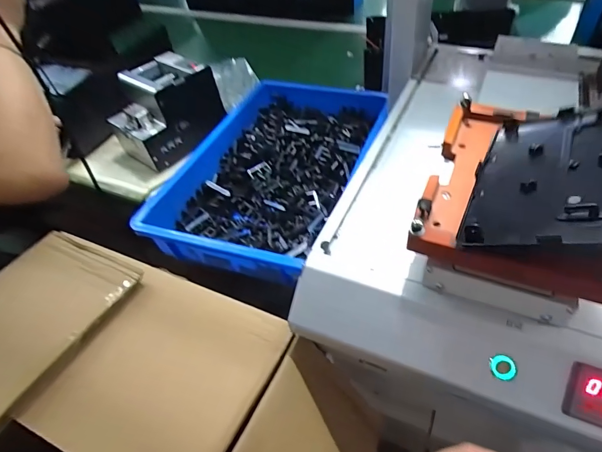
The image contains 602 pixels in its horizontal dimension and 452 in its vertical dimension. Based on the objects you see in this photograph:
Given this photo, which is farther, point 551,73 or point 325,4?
point 325,4

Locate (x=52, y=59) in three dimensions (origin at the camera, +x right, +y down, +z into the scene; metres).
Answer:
(-0.468, -0.316, 0.759)

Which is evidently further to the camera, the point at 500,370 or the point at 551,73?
the point at 551,73

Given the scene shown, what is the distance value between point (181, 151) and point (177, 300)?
0.34 m

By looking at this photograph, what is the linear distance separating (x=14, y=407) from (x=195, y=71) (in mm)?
571

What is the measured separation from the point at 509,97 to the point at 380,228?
0.27 metres

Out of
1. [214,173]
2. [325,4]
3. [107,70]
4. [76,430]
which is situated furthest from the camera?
[325,4]

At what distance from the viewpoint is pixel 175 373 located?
0.56 metres

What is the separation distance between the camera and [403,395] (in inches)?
23.06

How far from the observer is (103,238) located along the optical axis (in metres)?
1.15

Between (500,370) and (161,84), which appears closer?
(500,370)

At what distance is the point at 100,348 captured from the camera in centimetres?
44.4

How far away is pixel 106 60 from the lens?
2.992 feet

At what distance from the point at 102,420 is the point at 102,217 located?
746mm

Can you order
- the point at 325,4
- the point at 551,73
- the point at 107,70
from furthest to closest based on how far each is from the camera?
the point at 325,4 > the point at 107,70 > the point at 551,73

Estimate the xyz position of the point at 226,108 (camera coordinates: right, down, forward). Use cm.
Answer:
(-15.0, -24.3, 79.4)

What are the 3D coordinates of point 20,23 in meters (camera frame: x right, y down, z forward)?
(-0.433, -0.315, 0.626)

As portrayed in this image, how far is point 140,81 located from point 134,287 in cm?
39.7

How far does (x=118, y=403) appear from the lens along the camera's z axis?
0.49 meters

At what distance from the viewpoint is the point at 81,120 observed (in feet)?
2.71

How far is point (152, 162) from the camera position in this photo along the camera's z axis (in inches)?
29.69

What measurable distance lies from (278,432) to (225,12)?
5.003ft

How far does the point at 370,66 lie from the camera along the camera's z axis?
2.568 ft
